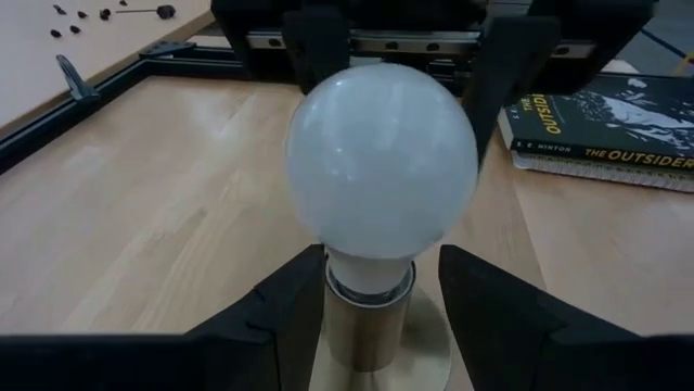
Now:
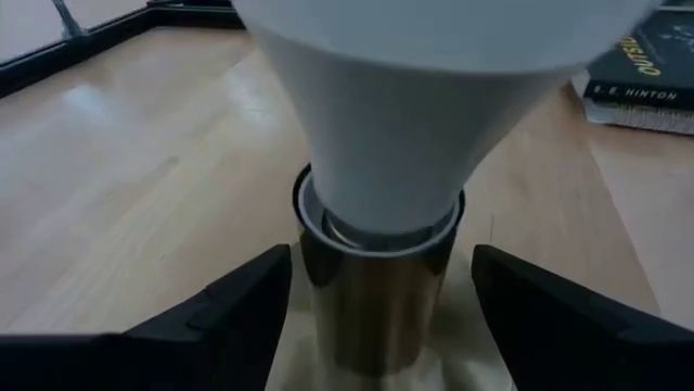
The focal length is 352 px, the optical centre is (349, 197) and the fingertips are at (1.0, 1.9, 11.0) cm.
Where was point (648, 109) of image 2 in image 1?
[553, 158]
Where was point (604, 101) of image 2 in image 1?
[524, 152]
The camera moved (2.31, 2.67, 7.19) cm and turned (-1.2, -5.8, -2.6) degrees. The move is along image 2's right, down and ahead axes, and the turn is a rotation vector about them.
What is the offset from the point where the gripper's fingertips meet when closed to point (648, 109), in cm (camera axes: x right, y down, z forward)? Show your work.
Match in image 1: (553, 158)
Lens distortion: small
With the camera's turn undone = (553, 158) rotated by (1.2, 5.8, 2.6) degrees = (606, 158)
Parallax in y = 158 - 109 = 49 px
Pixels from centre = 158 - 197 = -39 px
Depth = (focal length * move down - pixels from centre * move ahead) / parallax = (352 * 2.67 - (-39) * 7.19) / 49 = (939.84 - (-280.41)) / 49 = 1220.25 / 49 = 24.9 cm
Right of the camera: about 21.5 cm
Down from the camera: about -6.3 cm
Offset = (right, down, depth) - fingertips = (21.5, -6.3, 24.9) - (1.0, 1.9, 11.0) = (20.5, -8.2, 13.9) cm
Would closing now pinch that exact spot? no
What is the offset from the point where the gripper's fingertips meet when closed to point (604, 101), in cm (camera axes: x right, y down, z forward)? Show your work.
Match in image 1: (524, 152)
Lens distortion: small
With the camera's turn undone = (524, 152) rotated by (1.2, 5.8, 2.6) degrees = (574, 151)
Parallax in y = 151 - 101 = 50 px
Pixels from centre = 151 - 197 = -46 px
Depth = (focal length * move down - pixels from centre * move ahead) / parallax = (352 * 2.67 - (-46) * 7.19) / 50 = (939.84 - (-330.74)) / 50 = 1270.58 / 50 = 25.4 cm
Right of the camera: about 18.6 cm
Down from the camera: about -7.0 cm
Offset = (right, down, depth) - fingertips = (18.6, -7.0, 25.4) - (1.0, 1.9, 11.0) = (17.6, -8.9, 14.4) cm
Would closing now pinch that exact spot? no
